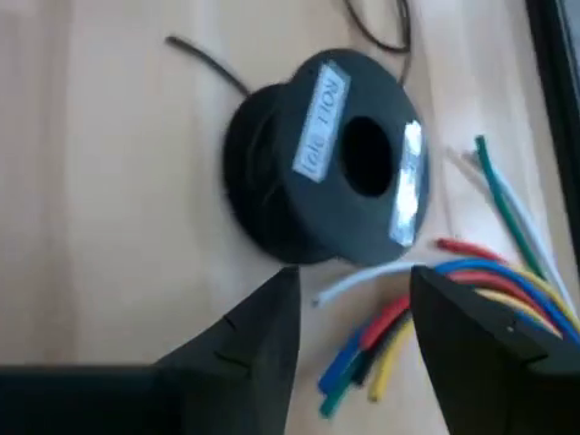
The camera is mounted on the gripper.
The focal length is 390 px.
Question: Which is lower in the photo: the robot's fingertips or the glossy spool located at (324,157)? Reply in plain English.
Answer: In the photo, the robot's fingertips appear lower than the glossy spool located at (324,157).

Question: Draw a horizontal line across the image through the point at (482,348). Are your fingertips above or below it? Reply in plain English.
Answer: In the image, the fingertips are above the point at (482,348).

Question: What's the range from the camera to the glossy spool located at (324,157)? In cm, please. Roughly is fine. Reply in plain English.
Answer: The depth of the glossy spool located at (324,157) is 11 centimeters.

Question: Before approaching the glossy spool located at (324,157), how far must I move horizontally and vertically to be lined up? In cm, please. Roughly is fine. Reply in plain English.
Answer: In the wrist camera view, aligning the jaws with the glossy spool located at (324,157) takes a move of 1 centimeter left and 3 centimeters up.

